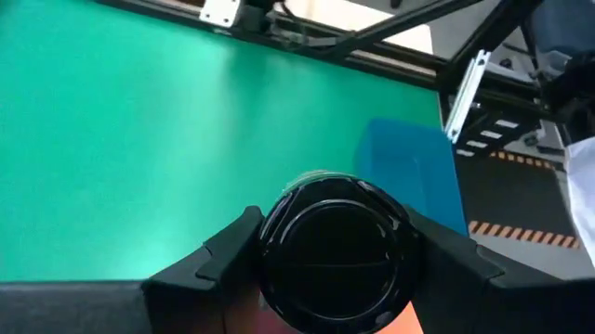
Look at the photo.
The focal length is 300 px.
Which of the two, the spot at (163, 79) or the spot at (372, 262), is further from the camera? the spot at (163, 79)
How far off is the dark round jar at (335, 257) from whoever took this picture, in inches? 3.3 in
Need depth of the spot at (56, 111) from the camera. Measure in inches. 15.1 in
